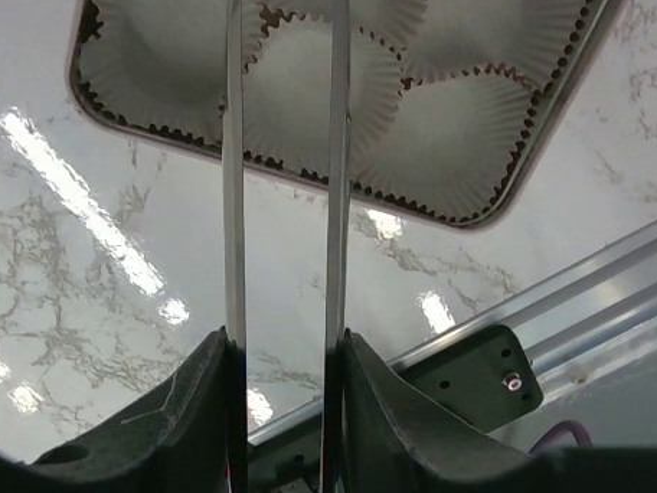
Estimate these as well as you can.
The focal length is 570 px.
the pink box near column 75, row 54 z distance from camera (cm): 18.9
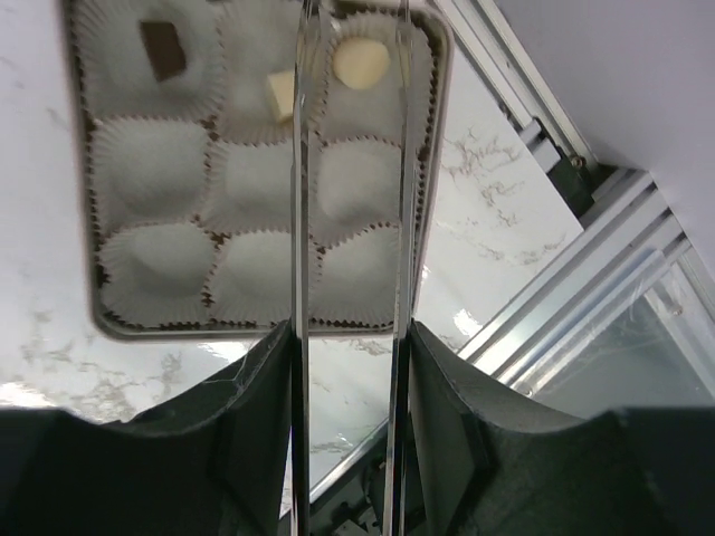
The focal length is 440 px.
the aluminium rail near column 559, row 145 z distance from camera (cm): 33.5
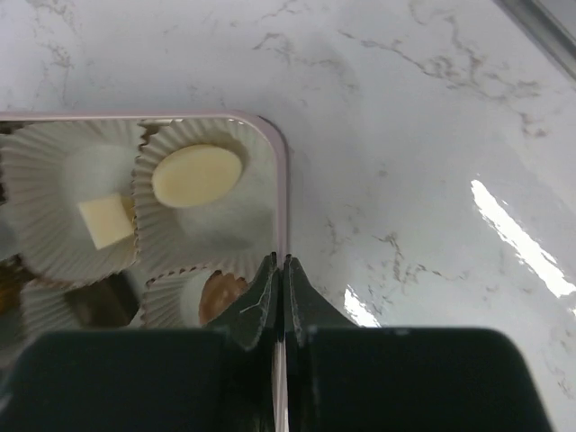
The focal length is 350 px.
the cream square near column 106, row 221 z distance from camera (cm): 20.0
